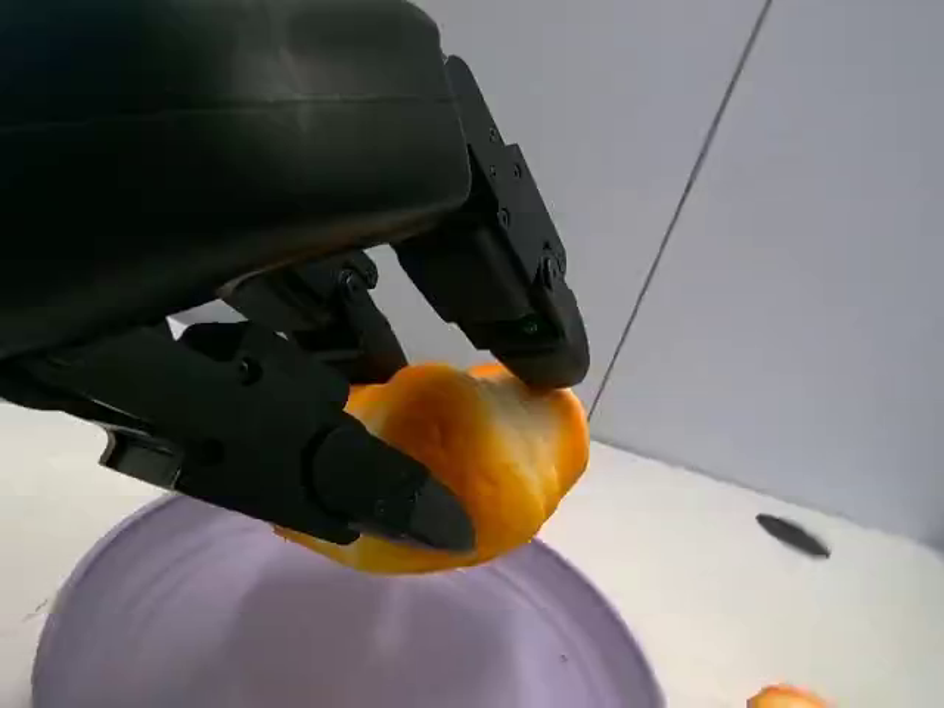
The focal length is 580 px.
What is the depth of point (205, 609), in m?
0.20
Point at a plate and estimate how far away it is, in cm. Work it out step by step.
Location: (192, 608)
Edges: (56, 602), (605, 602)
Apparent size = 605 - 56 = 549 px
Actual size ≈ 19.9 cm
Distance = focal length · actual size / apparent size = 580 · 19.9 / 549 = 21.0 cm
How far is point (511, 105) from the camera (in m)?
0.44
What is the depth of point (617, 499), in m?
0.42
